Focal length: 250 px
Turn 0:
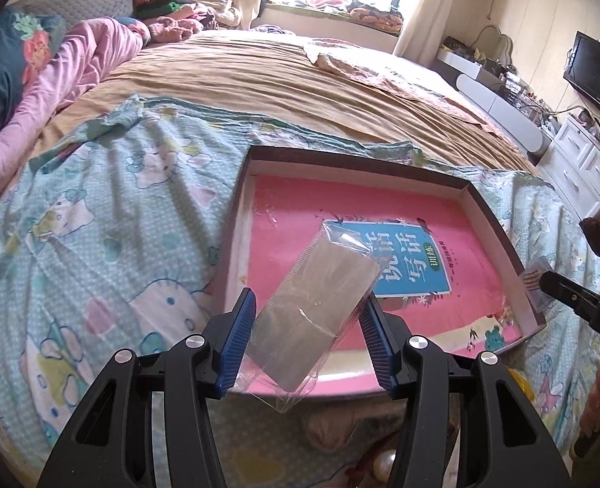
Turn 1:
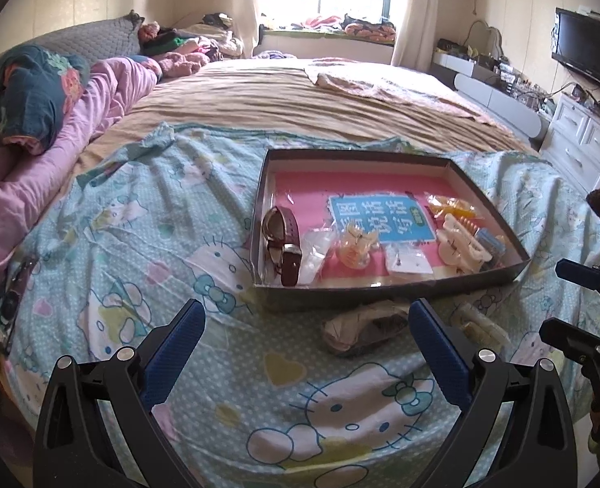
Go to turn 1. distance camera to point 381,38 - 1.926 m
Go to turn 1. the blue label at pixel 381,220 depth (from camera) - 0.282 m
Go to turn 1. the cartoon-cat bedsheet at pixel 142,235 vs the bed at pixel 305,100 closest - The cartoon-cat bedsheet
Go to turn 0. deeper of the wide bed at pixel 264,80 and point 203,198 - The wide bed at pixel 264,80
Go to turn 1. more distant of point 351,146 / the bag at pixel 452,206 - Point 351,146
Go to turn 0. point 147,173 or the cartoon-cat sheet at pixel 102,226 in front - The cartoon-cat sheet at pixel 102,226
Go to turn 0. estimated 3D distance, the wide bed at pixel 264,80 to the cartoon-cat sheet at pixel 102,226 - 0.476 m
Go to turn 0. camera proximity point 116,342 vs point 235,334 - Point 235,334
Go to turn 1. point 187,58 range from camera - 1.165 m
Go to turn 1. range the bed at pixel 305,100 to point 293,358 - 0.659 m
